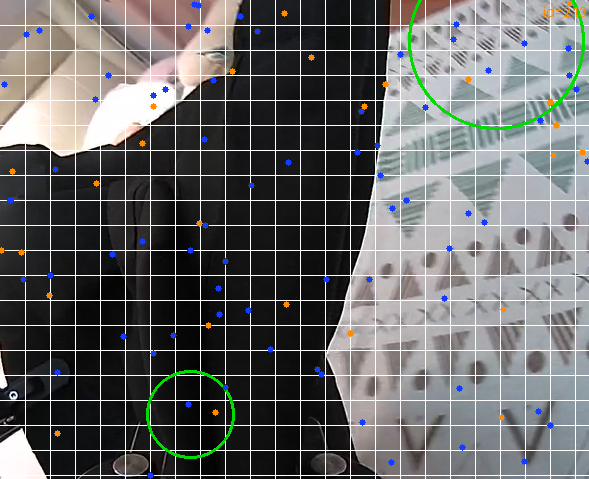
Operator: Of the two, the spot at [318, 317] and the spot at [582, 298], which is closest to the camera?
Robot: The spot at [318, 317].
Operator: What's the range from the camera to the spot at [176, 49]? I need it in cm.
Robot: 159.2 centimetres.
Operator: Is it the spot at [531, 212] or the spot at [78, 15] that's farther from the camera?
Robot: The spot at [78, 15].
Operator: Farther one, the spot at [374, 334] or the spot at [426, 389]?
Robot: The spot at [374, 334].
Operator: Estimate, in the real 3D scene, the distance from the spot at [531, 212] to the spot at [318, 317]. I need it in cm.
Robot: 34.6 centimetres.
